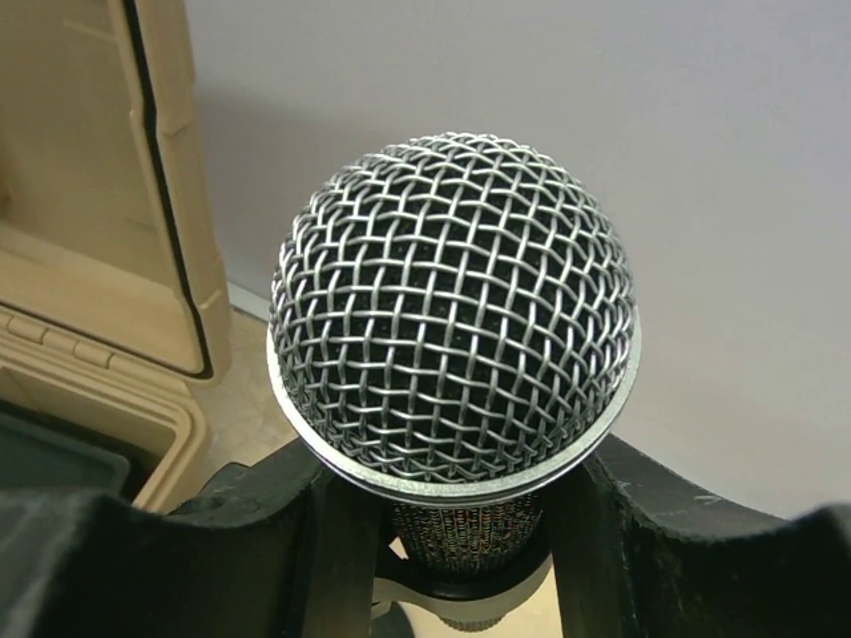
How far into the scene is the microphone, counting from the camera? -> around 3.0 inches
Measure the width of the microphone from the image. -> around 2.2 inches
